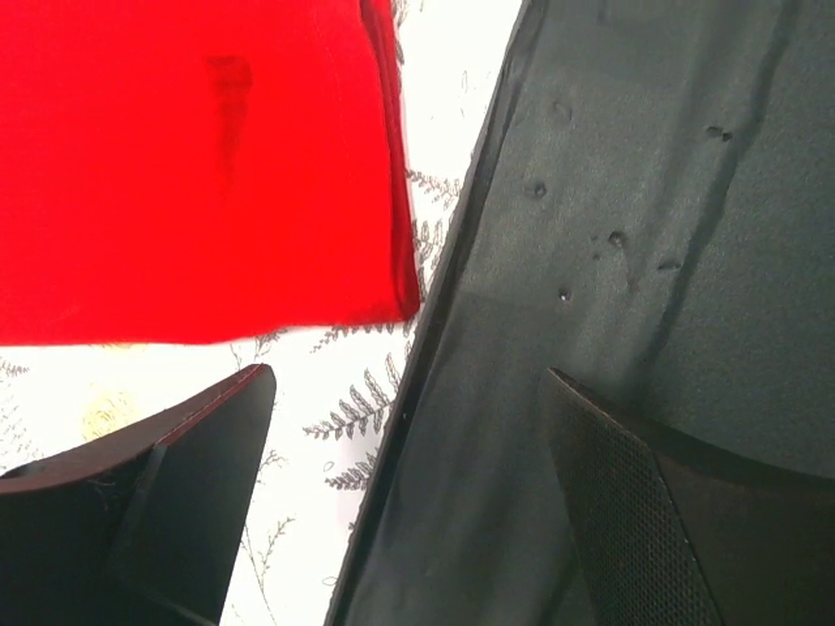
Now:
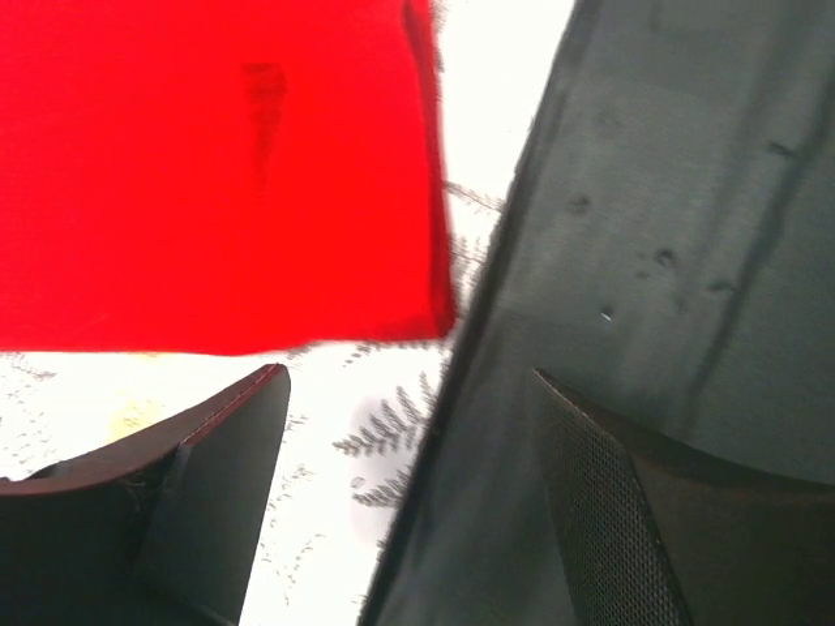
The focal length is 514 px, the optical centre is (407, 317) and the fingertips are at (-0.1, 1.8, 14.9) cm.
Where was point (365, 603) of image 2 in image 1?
[338, 585]
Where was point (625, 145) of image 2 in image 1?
[577, 131]
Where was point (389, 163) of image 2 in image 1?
[352, 153]
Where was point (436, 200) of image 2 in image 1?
[397, 189]
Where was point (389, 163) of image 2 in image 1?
[351, 153]
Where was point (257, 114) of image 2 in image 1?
[223, 106]
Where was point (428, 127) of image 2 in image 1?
[388, 117]
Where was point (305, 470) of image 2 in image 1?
[277, 455]
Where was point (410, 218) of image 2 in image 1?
[372, 206]
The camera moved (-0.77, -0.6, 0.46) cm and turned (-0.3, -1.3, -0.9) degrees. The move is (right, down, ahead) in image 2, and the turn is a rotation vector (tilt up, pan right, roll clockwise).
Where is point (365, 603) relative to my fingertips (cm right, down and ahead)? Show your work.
Same point in image 1: (338, 585)
Lens distortion: small
With the camera's turn undone = (338, 585) rotated by (0.3, 1.3, 0.9) degrees = (346, 580)
Shift in y = 580 - 603 = -23 px
Pixels from centre = 580 - 317 = 263 px
Depth = (focal length * move down - pixels from centre * move ahead) / shift = (514 * (-0.6) - 263 * 0.46) / (-23) = (-308.4 - 120.98) / (-23) = -429.38 / (-23) = 18.7 cm
Right of the camera = (x - centre x) * depth / focal length = (365 - 407) * 18.7 / 514 = -1.5 cm
Down from the camera = (y - centre y) * depth / focal length = (603 - 317) * 18.7 / 514 = 10.4 cm
From the fingertips = (right, down, depth) - fingertips = (-1.5, 10.4, 18.7) - (-0.1, 1.8, 14.9) = (-1.4, 8.6, 3.8) cm
Between the fingers? no
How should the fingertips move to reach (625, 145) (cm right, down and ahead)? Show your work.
Same point in image 1: (577, 131)
Lens distortion: small
With the camera's turn undone = (577, 131) rotated by (0.3, 1.3, 0.9) degrees = (593, 129)
Shift in x = 593 - 625 = -32 px
Pixels from centre = 593 - 407 = 186 px
Depth = (focal length * move right - pixels from centre * move ahead) / shift = (514 * (-0.77) - 186 * 0.46) / (-32) = (-395.78 - 85.56) / (-32) = -481.34 / (-32) = 15.0 cm
Right of the camera = (x - centre x) * depth / focal length = (625 - 407) * 15.0 / 514 = 6.4 cm
Down from the camera = (y - centre y) * depth / focal length = (145 - 317) * 15.0 / 514 = -5.0 cm
From the fingertips = (right, down, depth) - fingertips = (6.4, -5.0, 15.0) - (-0.1, 1.8, 14.9) = (6.5, -6.8, 0.1) cm
Between the fingers? no
